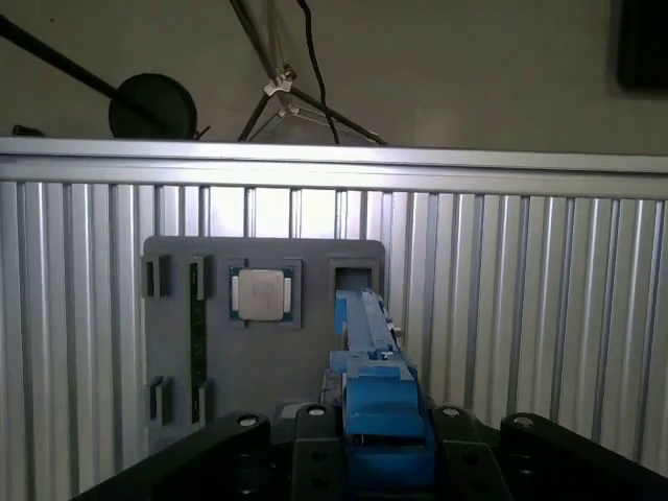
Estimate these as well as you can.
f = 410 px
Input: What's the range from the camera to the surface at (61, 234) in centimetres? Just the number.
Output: 35.2
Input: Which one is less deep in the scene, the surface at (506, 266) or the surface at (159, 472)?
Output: surface at (159, 472)
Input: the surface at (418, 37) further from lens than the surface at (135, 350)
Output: Yes
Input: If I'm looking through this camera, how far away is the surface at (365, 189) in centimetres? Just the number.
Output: 35.2
